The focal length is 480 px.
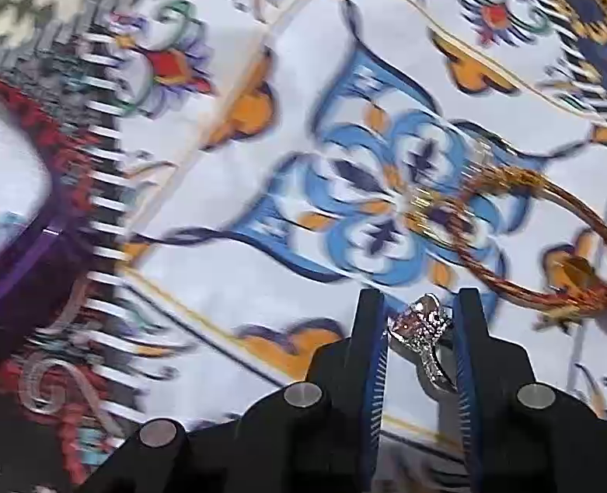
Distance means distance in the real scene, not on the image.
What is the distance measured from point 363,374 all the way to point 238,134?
10.0 centimetres

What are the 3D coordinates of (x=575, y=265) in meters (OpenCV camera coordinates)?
(0.090, 0.008, 0.142)

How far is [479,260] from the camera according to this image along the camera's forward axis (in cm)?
14.5

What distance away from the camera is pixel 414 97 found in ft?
0.539

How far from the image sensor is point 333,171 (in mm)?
158

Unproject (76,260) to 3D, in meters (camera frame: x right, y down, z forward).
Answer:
(-0.071, 0.006, 0.137)

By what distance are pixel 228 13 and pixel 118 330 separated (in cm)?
11.4

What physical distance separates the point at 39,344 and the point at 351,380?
0.101 m

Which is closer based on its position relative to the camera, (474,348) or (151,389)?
(474,348)

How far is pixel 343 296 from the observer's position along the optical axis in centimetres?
13.7

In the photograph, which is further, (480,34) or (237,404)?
(480,34)

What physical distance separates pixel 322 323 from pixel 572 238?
0.091 meters

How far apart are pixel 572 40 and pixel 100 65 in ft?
0.668

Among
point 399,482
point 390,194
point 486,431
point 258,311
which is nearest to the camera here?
point 486,431

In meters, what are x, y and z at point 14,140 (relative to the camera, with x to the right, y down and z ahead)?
(-0.096, -0.029, 0.131)

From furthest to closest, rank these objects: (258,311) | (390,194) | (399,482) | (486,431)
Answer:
(390,194)
(258,311)
(399,482)
(486,431)

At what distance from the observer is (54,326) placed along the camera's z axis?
133mm

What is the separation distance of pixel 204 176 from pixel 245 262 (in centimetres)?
3.4

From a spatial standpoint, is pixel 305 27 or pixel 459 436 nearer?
pixel 459 436

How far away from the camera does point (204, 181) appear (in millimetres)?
155

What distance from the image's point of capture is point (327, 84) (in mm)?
160

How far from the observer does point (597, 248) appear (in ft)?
0.470

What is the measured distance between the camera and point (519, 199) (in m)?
0.156
